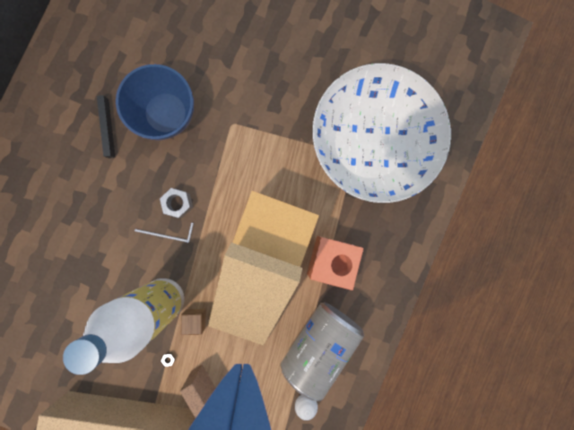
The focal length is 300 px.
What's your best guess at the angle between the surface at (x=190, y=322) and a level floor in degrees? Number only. 0
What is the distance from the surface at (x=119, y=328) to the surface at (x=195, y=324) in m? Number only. 0.14
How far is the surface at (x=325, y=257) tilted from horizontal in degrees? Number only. 0
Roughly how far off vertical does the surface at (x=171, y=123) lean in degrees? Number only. 90
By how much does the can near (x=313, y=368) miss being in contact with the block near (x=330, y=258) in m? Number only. 0.03
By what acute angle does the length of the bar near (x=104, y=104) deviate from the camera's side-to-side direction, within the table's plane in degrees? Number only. 83
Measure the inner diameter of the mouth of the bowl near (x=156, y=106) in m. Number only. 0.10
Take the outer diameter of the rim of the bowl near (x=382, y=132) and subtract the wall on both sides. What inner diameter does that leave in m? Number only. 0.19
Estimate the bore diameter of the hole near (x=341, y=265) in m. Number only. 0.03
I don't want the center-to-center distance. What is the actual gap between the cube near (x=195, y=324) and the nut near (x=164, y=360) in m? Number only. 0.04
